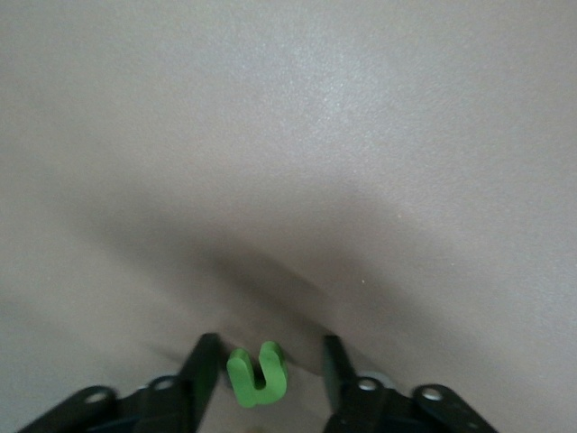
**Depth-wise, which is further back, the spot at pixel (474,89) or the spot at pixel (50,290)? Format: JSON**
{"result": "spot at pixel (50,290)"}

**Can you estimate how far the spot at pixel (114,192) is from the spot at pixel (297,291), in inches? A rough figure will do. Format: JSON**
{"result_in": 4}

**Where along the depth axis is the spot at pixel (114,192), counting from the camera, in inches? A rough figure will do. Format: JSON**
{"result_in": 6}

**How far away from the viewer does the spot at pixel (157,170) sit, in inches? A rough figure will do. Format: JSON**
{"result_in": 6}

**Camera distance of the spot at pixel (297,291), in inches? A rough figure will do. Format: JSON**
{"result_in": 6}

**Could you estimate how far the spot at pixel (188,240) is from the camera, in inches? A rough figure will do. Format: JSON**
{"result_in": 6}

